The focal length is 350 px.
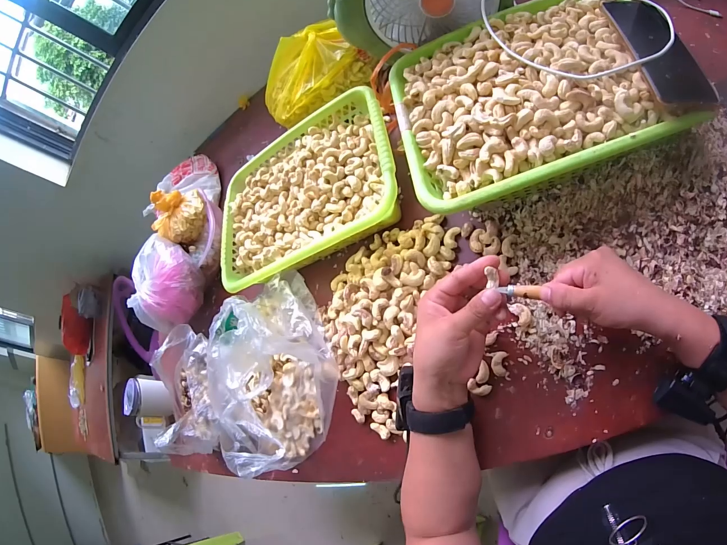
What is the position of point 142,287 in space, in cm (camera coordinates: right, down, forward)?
(-46.3, 2.9, 61.2)

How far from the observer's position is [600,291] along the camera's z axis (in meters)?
0.217

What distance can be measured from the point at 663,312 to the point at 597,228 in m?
0.136

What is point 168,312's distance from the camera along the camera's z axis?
23.67 inches

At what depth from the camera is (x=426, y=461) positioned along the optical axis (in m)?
0.291

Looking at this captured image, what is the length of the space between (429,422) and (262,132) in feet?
2.434

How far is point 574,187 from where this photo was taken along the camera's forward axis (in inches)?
12.46

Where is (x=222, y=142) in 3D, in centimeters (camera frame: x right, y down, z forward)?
(-41.2, -36.5, 87.6)

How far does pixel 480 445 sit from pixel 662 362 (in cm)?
21.5

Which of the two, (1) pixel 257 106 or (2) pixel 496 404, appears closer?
(2) pixel 496 404

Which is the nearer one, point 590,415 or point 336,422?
point 590,415

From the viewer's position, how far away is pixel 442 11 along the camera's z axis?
36.2cm

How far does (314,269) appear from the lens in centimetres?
53.0

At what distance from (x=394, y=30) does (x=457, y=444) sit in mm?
593

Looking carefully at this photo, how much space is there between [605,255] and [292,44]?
0.605 metres

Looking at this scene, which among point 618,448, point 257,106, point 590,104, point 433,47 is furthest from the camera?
point 257,106

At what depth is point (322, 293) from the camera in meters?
0.510

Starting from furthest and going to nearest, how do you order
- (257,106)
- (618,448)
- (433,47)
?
(257,106)
(433,47)
(618,448)

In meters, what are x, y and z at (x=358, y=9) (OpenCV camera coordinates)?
(-0.021, -0.344, 0.358)

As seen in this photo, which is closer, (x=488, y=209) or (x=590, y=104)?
(x=590, y=104)

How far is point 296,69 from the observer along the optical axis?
529mm

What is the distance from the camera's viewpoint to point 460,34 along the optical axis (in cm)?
36.6

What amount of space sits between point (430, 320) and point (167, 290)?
1.706ft
